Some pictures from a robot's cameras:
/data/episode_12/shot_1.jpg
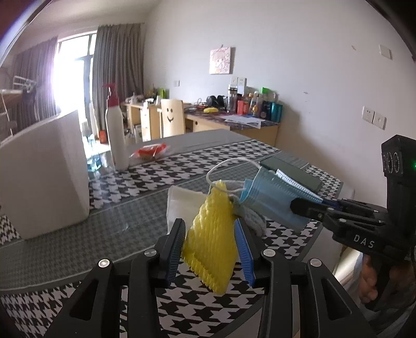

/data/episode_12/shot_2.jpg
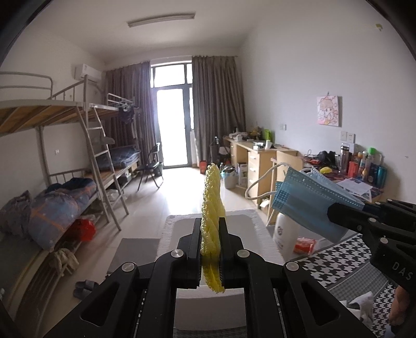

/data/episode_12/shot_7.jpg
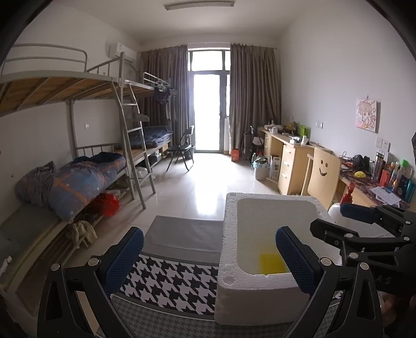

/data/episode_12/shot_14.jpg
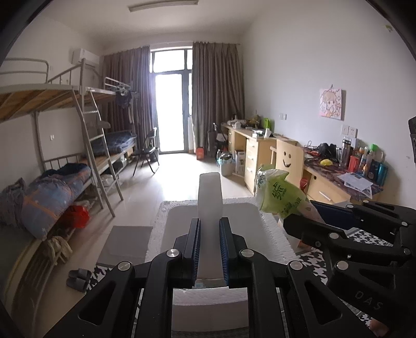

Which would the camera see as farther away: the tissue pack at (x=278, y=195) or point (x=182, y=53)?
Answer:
point (x=182, y=53)
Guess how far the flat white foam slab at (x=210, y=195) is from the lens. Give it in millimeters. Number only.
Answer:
151
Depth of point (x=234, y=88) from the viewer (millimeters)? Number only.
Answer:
3200
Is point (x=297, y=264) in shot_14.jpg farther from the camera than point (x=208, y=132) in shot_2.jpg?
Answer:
No
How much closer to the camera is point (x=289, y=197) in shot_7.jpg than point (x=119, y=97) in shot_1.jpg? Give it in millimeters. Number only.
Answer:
2513
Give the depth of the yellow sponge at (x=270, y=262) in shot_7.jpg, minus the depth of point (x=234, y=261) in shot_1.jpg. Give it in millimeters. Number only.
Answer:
139
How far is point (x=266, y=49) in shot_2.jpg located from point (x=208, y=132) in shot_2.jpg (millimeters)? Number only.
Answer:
2218
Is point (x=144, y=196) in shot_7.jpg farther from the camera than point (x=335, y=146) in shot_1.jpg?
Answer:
Yes
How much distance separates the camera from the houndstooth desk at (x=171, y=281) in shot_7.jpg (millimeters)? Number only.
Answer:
270
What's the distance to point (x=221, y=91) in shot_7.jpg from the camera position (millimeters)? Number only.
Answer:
3287
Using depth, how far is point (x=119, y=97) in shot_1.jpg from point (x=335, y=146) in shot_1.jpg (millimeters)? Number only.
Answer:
3805
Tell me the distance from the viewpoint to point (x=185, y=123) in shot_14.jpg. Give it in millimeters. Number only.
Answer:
3565
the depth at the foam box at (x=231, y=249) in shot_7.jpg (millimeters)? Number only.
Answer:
161
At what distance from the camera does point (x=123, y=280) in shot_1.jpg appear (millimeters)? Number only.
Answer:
62
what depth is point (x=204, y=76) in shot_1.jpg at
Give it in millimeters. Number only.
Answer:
1534
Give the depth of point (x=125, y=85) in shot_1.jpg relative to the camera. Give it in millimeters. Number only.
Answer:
2735
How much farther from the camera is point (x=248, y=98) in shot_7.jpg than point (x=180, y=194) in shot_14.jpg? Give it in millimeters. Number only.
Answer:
1068
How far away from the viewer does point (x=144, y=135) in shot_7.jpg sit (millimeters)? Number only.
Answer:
2994
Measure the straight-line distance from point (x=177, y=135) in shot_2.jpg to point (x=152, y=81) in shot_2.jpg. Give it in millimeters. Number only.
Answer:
1489
